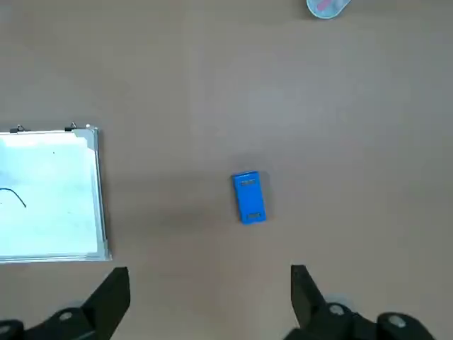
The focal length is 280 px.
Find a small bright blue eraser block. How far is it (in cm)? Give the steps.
Pixel: (248, 185)
Edge pixels: (245, 173), (253, 222)
Span in the image = sqrt((253 - 245)^2 + (222 - 173)^2) = 50 px
Physical span ≈ 10.8 cm
Distance = focal length * physical span / span in the image = 280 * 10.8 / 50 = 60.5 cm
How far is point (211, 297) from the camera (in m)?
0.641
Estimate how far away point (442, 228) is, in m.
0.617
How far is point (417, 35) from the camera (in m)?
0.566
